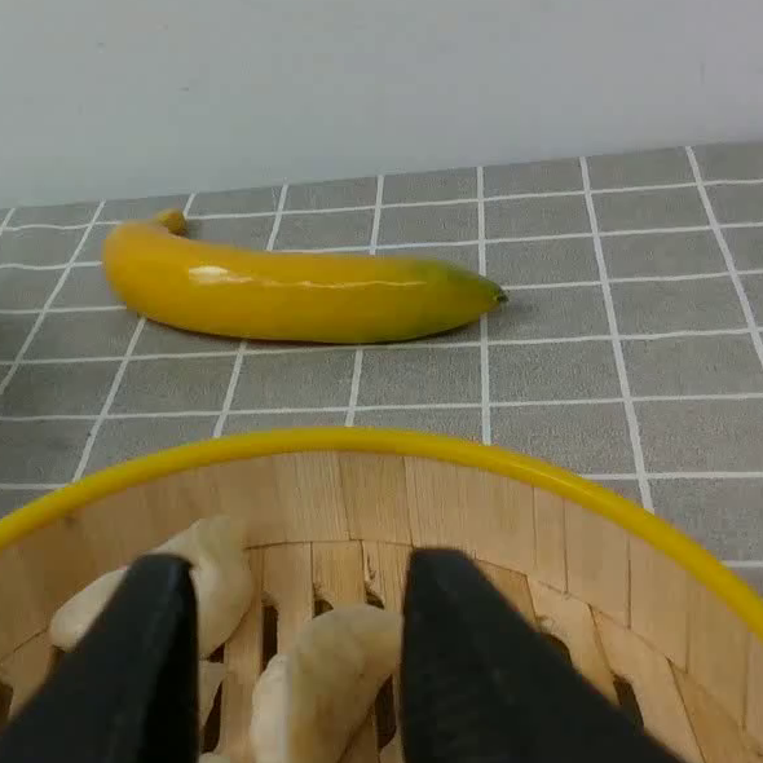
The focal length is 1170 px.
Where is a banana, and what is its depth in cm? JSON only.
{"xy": [226, 290], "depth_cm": 46.6}
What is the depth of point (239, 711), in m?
0.30
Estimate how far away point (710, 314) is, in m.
0.44
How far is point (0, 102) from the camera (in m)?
0.60
